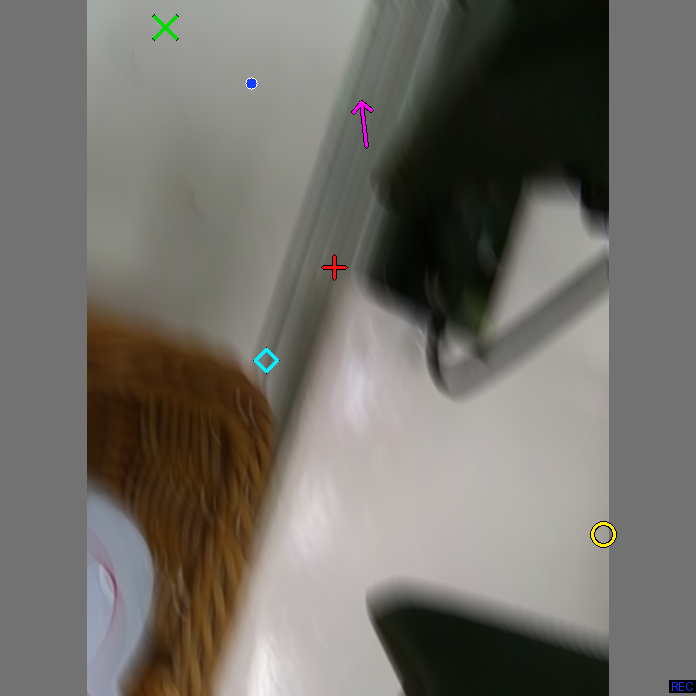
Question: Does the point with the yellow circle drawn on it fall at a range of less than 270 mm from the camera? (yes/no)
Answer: No

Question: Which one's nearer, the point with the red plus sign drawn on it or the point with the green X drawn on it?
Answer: The point with the green X drawn on it

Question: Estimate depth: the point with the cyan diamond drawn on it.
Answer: 279 mm

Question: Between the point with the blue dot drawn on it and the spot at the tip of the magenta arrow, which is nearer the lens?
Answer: The point with the blue dot drawn on it

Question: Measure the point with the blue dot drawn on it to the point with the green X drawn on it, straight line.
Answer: 39 mm

